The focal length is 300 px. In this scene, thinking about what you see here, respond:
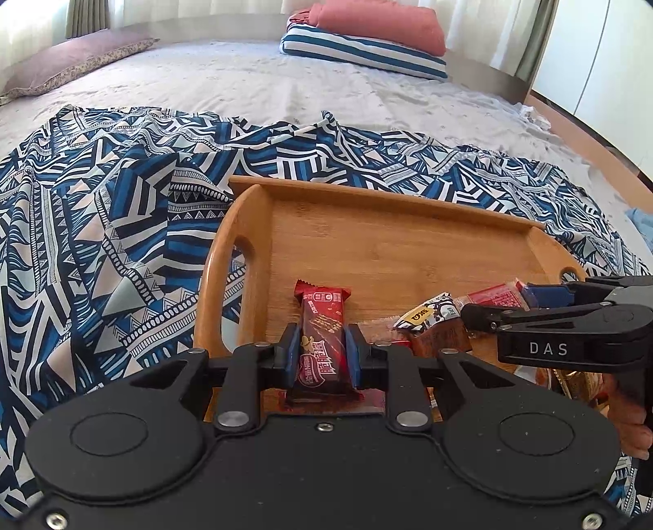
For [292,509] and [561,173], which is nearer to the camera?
[292,509]

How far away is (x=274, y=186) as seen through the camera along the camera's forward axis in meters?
0.258

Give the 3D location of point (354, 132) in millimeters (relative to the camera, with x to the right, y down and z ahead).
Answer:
(43, -180, 417)

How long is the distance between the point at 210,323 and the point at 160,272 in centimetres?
7.8

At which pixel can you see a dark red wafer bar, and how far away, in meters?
(322,338), 0.165 meters

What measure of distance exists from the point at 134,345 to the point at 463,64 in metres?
1.695

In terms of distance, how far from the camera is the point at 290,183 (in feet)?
0.854

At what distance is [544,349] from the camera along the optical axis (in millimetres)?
109

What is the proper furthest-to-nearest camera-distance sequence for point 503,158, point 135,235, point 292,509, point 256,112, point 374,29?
point 374,29 → point 503,158 → point 256,112 → point 135,235 → point 292,509

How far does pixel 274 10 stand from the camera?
102.2 cm

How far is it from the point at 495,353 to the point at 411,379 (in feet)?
0.522

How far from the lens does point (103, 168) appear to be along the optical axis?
0.275 metres

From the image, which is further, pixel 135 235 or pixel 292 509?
pixel 135 235

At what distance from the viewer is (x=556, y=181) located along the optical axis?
50.7 cm

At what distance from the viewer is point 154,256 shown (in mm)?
191

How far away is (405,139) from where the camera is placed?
429 mm

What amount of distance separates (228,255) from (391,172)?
0.837 feet

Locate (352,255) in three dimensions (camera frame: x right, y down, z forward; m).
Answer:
(0.021, -0.001, 0.238)
